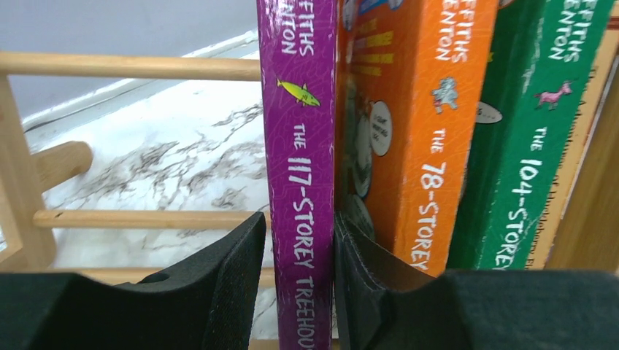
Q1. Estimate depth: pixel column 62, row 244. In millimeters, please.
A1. 279 mm.

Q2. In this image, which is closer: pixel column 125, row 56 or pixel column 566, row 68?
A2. Pixel column 566, row 68.

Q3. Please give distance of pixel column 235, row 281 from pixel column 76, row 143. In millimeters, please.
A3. 296 mm.

